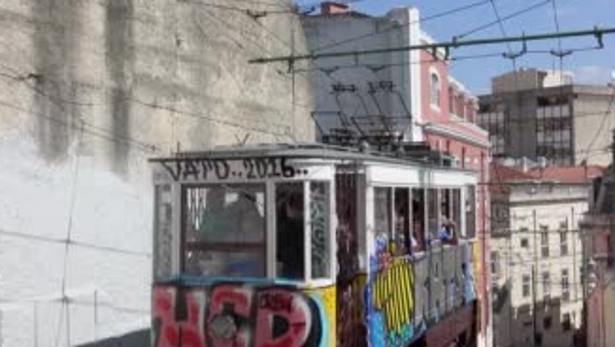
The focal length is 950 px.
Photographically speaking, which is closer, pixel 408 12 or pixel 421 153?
pixel 421 153

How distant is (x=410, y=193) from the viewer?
41.7 feet

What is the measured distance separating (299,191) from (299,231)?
1.41ft

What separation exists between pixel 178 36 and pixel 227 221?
782 centimetres

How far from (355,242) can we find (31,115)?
5437mm

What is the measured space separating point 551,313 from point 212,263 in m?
47.6

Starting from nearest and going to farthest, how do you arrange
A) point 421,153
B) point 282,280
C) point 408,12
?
point 282,280
point 421,153
point 408,12

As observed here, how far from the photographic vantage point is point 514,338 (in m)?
51.9

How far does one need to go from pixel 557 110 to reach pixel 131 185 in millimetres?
66957

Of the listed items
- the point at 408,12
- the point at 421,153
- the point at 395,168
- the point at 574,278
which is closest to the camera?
the point at 395,168

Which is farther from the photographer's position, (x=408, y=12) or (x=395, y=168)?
(x=408, y=12)

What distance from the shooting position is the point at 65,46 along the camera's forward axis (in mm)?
14397

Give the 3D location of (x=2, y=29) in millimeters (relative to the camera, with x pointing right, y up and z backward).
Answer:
(-4148, 1967, -13115)

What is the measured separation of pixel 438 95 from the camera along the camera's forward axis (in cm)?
3525

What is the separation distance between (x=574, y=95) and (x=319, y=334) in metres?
70.3

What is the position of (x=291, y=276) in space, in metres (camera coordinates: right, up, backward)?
(-0.17, -1.11, -10.30)

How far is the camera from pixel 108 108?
15.4m

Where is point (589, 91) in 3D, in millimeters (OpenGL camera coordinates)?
(23057, 6707, -77337)

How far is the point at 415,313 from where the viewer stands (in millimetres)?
13102

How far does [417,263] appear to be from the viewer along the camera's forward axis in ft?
42.9

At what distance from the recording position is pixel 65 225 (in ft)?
47.5

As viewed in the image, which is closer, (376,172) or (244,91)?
(376,172)

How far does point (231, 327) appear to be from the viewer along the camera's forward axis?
1040 centimetres
